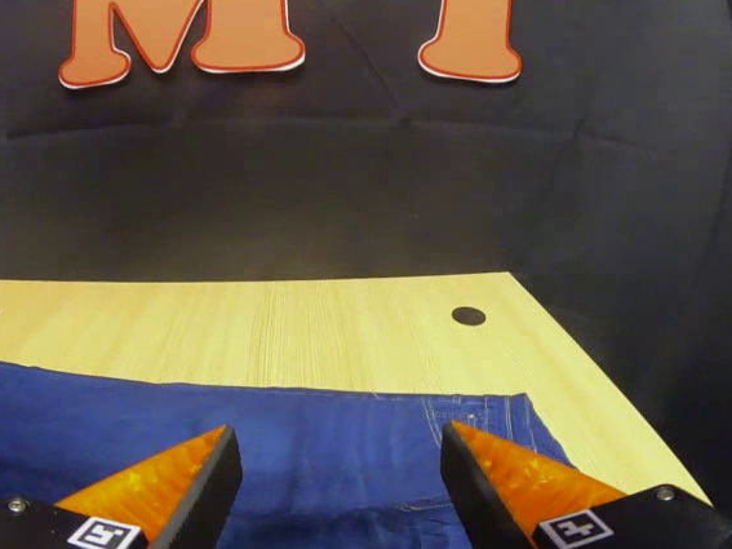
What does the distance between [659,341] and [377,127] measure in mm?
688

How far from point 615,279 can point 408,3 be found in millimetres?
622

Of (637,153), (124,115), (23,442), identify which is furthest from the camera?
(637,153)

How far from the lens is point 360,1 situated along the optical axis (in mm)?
398

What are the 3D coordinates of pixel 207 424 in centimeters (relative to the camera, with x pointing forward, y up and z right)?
(36.5, -17.2, -15.4)

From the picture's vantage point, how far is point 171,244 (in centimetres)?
55.8

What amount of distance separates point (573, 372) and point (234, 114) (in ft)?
1.89

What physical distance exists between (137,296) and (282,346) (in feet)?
0.87

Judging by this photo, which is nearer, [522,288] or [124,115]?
[124,115]

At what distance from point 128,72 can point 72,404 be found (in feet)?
1.49

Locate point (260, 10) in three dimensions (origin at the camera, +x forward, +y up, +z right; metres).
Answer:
(0.381, 0.350, -0.117)

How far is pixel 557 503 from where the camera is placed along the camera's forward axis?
0.09 meters

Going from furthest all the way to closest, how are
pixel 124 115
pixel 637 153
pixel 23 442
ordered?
pixel 637 153 → pixel 124 115 → pixel 23 442

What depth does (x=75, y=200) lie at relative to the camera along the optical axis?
48.1cm

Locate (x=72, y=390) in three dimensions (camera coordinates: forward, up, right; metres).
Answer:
(0.368, -0.158, -0.329)

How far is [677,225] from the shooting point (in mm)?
572

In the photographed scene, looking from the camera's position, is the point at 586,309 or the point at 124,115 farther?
the point at 586,309

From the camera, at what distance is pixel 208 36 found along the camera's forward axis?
1.269 ft

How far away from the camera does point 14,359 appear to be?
0.39 meters

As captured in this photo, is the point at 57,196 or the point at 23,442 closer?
the point at 23,442

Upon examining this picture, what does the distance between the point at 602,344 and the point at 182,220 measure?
31.77 inches

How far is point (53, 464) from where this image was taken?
266 millimetres

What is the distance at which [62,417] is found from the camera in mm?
325
